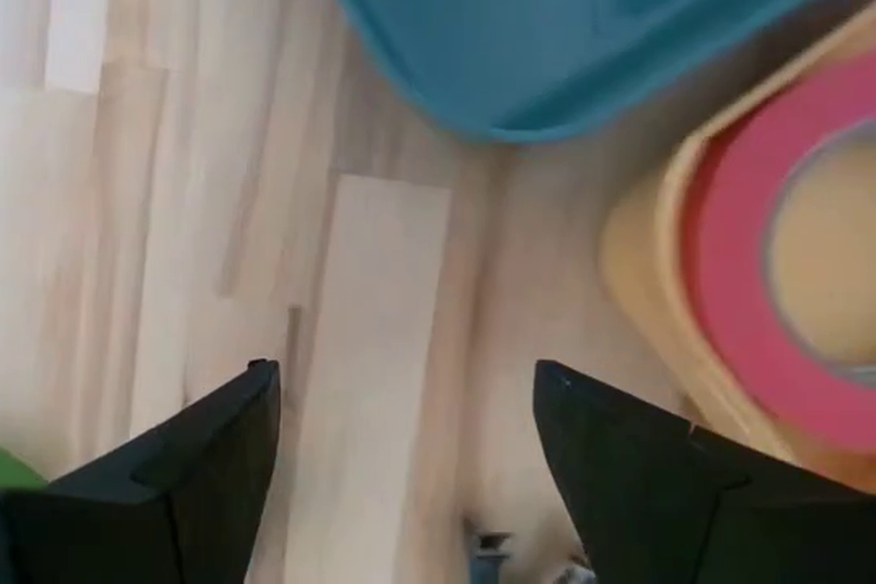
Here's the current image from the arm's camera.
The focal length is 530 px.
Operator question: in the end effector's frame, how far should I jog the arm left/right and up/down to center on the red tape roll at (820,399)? right by 4.9 inches, down by 1.0 inches
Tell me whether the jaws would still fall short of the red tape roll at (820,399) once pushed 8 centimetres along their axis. no
